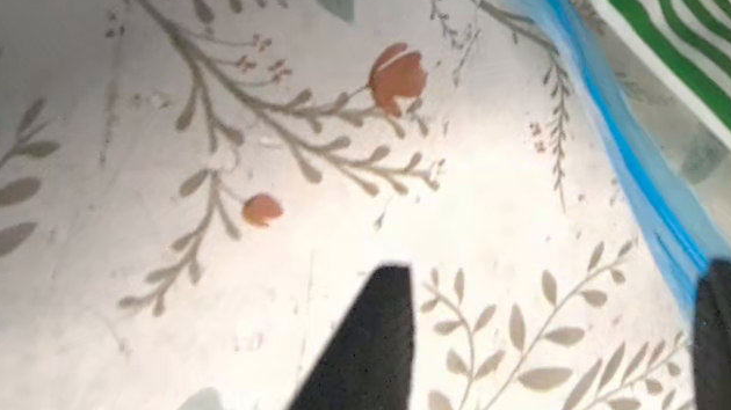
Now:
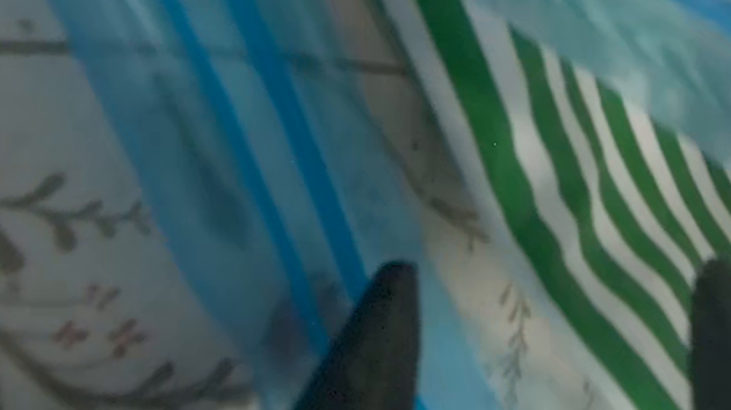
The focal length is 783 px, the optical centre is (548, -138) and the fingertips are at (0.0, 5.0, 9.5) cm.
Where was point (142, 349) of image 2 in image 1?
[289, 78]
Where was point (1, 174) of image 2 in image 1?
out of view
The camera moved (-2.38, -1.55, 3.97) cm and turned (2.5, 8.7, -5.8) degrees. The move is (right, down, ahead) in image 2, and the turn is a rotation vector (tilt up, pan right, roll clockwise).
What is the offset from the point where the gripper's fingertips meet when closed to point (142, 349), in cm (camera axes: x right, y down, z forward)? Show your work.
Match in image 1: (289, 78)
Lens distortion: small
With the camera's turn undone = (289, 78) rotated by (-2.5, -8.7, 5.8) degrees = (120, 95)
Parallax in y = 95 - 349 = -254 px
Pixels from centre = 95 - (-138) = 233 px
Depth = (focal length · move down - pixels from centre · move ahead) / parallax = (783 · (-1.55) - 233 · 3.97) / (-254) = (-1213.65 - 925.01) / (-254) = -2138.66 / (-254) = 8.4 cm
Right of the camera ≈ -4.4 cm
Down from the camera ≈ 4.9 cm
From the fingertips = (right, down, depth) - fingertips = (-4.4, 4.9, 8.4) - (0.0, 5.0, 9.5) = (-4.4, -0.1, -1.1) cm
Between the fingers? maybe
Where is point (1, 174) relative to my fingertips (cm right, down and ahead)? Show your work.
Match in image 1: out of view, so can't triangulate
Estimated depth ≈ 7.9 cm
Right of the camera ≈ -5.5 cm
Down from the camera ≈ 3.0 cm
From the fingertips = (right, down, depth) - fingertips = (-5.5, 3.0, 7.9) - (0.0, 5.0, 9.5) = (-5.5, -2.0, -1.6) cm
Between the fingers? no
